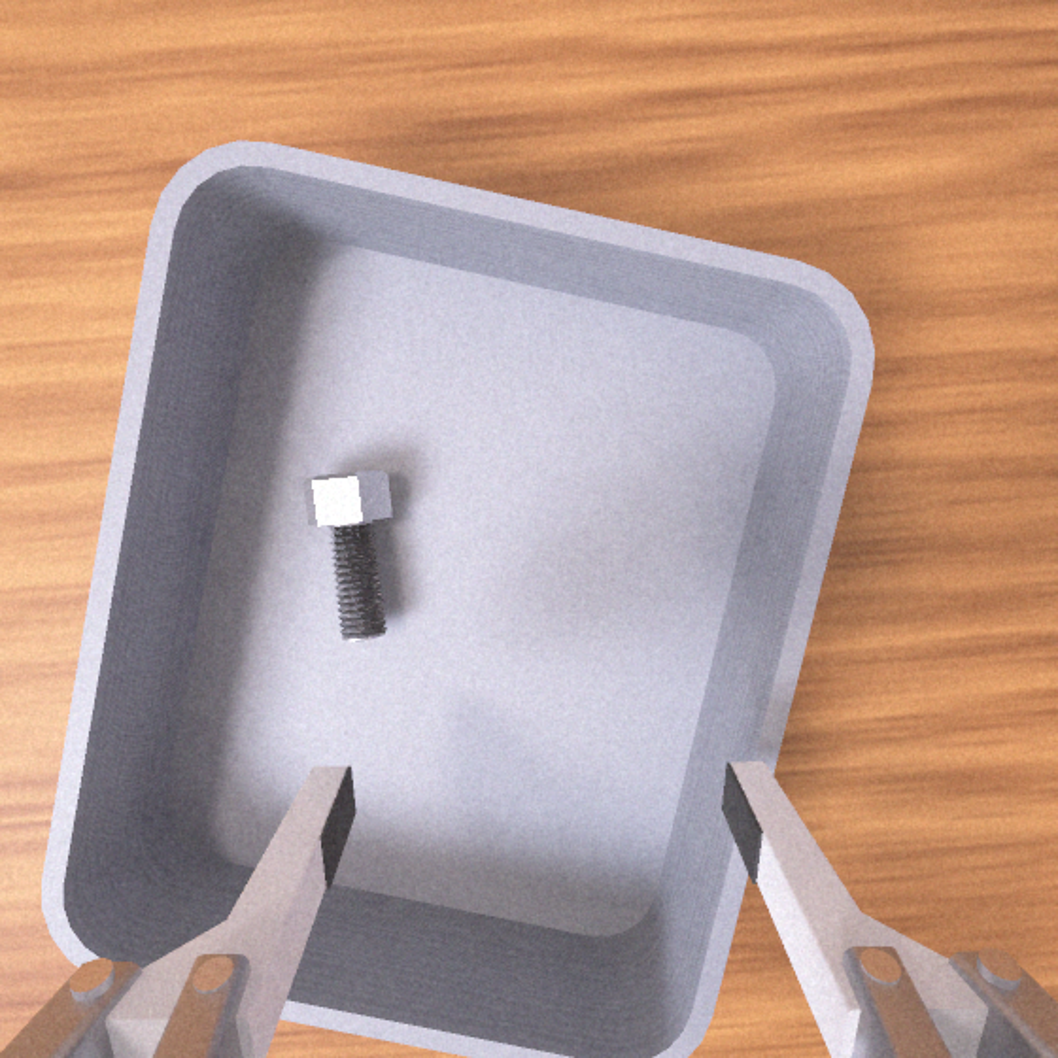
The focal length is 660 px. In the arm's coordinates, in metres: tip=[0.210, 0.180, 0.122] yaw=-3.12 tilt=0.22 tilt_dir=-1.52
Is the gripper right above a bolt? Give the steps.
Bolt: pixel (354, 552)
Going straight down, the gripper lands at: (535, 695)
Error right in the image: about -0.046 m
Error up in the image: about 0.042 m
Image right, in the arm's axes = (cos(yaw), sin(yaw)) = (cos(-3.12), sin(-3.12)) = (-1.000, -0.022)
Image up, in the arm's axes = (-sin(yaw), cos(yaw)) = (0.022, -1.000)
Move = error right * image right + error up * image up = -0.046 * (-1.000, -0.022) + 0.042 * (0.022, -1.000) = (0.047, -0.041) m
Goal = tip + move = (0.210, 0.180) + (0.047, -0.041) = (0.257, 0.139) m
Length of the move = sqrt(0.047^2 + (-0.041)^2) = 0.062 m
Lined up (within 0.02 m)? 0.062 >= 0.02, so no
